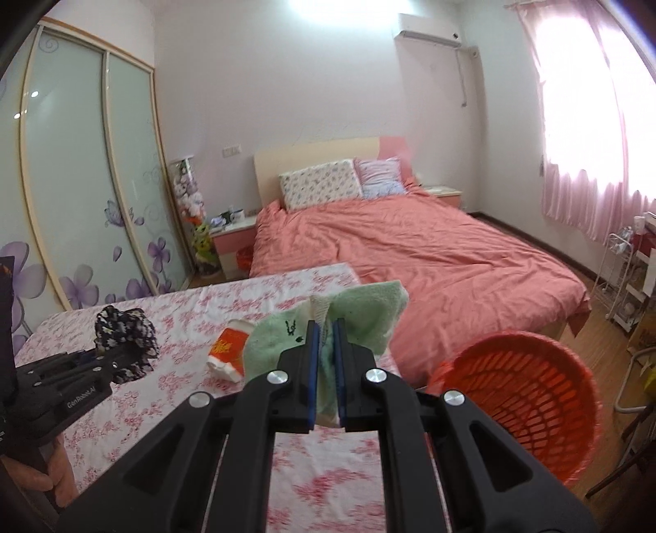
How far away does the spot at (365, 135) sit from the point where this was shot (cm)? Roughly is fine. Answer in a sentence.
The z-distance from the camera to the spot at (365, 135) is 223 cm.
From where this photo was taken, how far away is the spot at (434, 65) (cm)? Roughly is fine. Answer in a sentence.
The distance between the lens and the spot at (434, 65) is 195 cm.
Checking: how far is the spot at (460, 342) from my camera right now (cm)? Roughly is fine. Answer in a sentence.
The spot at (460, 342) sits 63 cm from the camera.
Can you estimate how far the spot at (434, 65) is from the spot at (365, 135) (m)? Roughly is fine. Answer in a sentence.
The vector from the spot at (365, 135) to the spot at (434, 65) has a length of 1.31 m.
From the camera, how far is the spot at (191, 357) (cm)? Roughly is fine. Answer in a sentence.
From where the picture was taken, the spot at (191, 357) is about 35 cm away.
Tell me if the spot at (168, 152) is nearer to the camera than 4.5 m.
Yes
